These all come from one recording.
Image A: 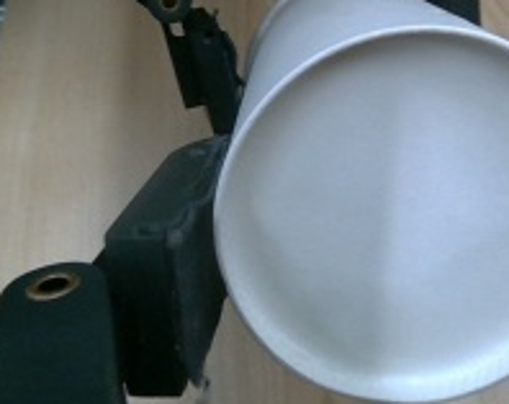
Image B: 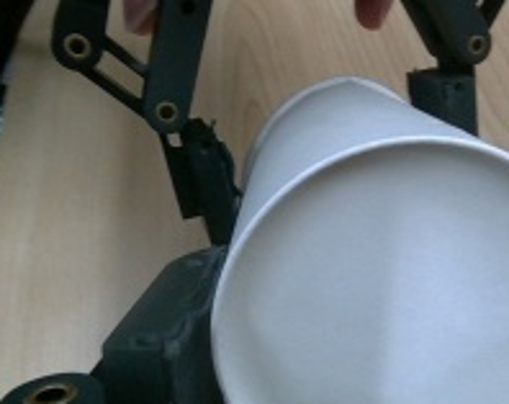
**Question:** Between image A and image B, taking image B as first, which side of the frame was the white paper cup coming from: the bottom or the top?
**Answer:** The bottom.

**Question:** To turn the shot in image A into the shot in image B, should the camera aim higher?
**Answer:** Yes.

